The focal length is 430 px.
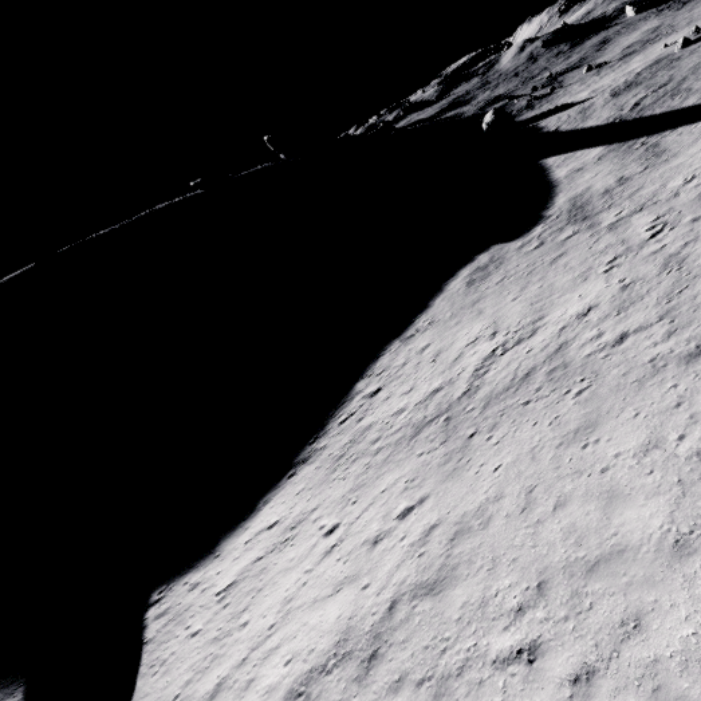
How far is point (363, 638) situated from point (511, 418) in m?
8.19

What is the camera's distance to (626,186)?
1089 inches

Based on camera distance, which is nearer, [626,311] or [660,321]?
[660,321]

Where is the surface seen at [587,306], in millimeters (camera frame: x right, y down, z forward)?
(10222, -1886, 17729)

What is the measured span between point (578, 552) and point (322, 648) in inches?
290

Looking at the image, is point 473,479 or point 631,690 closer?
point 631,690

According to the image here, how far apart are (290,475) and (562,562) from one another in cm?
1473

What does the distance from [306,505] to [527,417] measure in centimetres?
1014

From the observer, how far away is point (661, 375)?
1199 cm

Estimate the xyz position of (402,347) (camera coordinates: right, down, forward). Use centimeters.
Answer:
(323, -14, 2574)

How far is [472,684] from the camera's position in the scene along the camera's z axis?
8.39 m

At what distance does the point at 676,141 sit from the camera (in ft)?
95.7

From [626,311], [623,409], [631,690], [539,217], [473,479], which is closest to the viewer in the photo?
[631,690]

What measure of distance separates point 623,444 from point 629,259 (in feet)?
39.8

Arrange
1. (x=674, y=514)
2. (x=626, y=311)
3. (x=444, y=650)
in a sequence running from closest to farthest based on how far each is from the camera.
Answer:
(x=674, y=514), (x=444, y=650), (x=626, y=311)

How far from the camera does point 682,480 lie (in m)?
9.05

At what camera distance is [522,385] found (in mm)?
15805

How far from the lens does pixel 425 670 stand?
928 cm

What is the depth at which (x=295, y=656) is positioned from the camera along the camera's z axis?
12105mm

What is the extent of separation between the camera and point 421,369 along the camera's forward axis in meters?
22.3

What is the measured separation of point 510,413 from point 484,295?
11.8 m

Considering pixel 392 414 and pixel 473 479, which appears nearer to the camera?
pixel 473 479

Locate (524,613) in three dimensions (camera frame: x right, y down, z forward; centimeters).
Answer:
(376, 565, 885)
